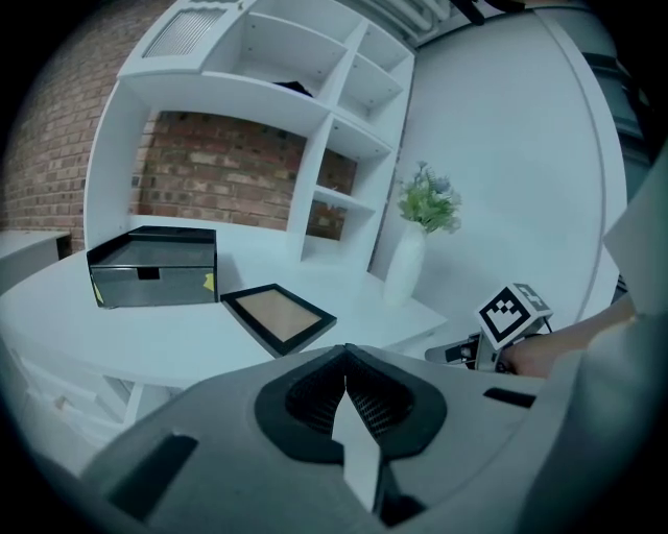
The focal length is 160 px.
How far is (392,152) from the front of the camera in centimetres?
51.0

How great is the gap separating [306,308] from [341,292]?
0.434 feet

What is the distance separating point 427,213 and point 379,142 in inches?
15.34

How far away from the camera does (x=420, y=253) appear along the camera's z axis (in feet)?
1.052

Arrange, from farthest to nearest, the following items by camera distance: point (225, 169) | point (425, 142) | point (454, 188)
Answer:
point (425, 142) > point (454, 188) > point (225, 169)

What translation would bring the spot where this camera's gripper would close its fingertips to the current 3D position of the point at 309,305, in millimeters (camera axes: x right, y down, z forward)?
(-56, 12, 144)

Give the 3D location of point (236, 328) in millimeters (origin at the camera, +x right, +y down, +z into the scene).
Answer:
(-134, 81, 178)

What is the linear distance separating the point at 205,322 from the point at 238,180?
2.048ft

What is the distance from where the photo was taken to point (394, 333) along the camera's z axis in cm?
25.2

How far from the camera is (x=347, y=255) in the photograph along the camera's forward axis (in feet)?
2.317

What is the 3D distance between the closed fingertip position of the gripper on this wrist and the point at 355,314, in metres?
0.182

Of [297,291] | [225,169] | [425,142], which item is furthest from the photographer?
[425,142]

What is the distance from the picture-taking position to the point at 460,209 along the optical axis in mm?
582

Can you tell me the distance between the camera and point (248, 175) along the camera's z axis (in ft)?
1.835

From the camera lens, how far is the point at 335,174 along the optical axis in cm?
73.2

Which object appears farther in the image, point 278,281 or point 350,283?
point 350,283

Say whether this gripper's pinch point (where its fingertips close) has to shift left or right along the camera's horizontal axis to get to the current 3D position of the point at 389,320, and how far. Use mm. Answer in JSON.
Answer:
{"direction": "right", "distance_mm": 92}

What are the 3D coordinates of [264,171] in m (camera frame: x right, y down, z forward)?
(-0.318, -0.406, 0.582)

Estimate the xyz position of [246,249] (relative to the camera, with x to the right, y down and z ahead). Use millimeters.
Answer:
(-314, -55, 495)

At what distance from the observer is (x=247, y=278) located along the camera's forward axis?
313 mm

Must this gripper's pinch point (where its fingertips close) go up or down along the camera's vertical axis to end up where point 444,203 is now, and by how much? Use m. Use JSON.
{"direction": "up", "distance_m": 0.172}

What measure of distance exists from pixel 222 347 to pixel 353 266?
0.528 metres

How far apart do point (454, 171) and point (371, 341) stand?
848 millimetres

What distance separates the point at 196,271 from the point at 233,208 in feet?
1.746

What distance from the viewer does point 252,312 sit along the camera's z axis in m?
0.201

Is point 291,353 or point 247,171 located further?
point 247,171

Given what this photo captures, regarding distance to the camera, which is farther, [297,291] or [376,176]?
[376,176]
